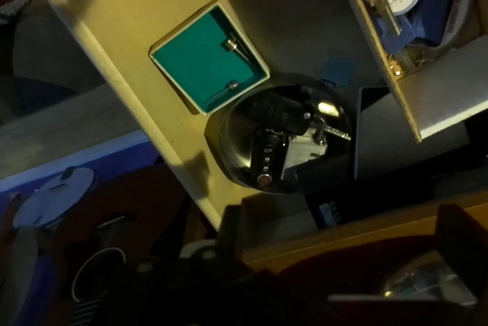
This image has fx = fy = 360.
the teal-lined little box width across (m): 0.07
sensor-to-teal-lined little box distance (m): 0.31
